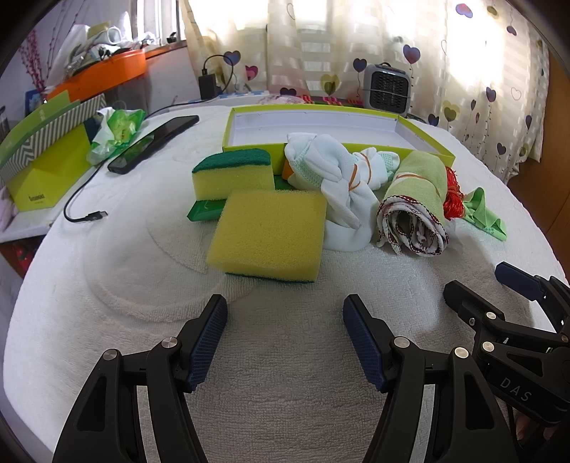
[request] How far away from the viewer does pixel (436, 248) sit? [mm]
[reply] Roughly 120 millimeters.
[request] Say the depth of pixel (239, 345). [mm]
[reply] Depth: 105 millimeters.
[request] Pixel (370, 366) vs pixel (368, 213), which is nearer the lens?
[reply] Pixel (370, 366) is nearer the lens.
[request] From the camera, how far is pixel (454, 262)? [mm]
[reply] 139 millimeters, roughly.
